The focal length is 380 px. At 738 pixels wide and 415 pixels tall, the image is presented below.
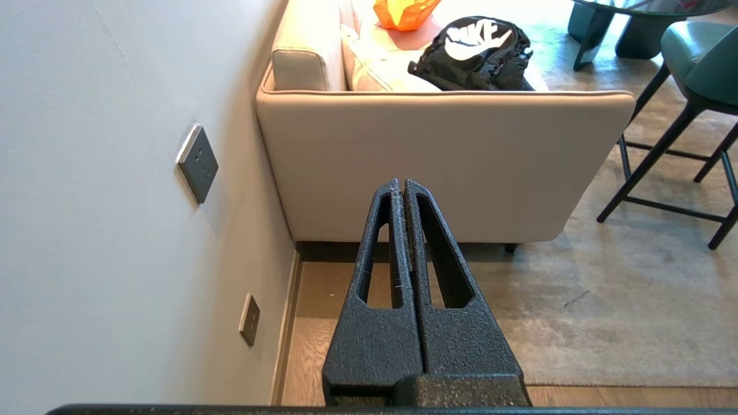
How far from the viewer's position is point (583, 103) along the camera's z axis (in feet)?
2.628

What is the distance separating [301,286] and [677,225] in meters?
1.402

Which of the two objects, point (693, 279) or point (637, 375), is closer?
point (637, 375)

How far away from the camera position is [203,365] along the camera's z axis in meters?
0.574

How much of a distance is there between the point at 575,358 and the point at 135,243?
3.827ft

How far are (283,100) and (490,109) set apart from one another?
44.5 cm

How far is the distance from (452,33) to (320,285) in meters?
0.949

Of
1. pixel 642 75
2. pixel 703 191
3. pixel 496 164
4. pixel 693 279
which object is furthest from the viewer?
pixel 642 75

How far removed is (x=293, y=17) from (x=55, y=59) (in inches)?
25.28

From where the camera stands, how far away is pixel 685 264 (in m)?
1.295

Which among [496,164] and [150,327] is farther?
[496,164]

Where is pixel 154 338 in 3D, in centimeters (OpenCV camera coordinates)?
(-25.5, 14.6, 44.2)

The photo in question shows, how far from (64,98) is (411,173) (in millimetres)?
738

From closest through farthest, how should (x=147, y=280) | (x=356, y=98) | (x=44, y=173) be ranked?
(x=44, y=173) → (x=147, y=280) → (x=356, y=98)

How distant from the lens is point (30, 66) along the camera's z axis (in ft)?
0.910

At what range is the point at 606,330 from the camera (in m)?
1.147

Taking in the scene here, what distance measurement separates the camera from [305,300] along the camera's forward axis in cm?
122.3

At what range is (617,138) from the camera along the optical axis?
0.865 m

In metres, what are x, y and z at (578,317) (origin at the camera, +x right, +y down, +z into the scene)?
(0.653, 0.325, 1.175)

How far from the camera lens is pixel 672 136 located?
1.128 m

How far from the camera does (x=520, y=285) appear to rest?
1.248 meters

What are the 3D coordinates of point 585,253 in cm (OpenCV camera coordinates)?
(76.1, 14.0, 132.6)

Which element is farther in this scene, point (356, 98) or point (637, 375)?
point (637, 375)
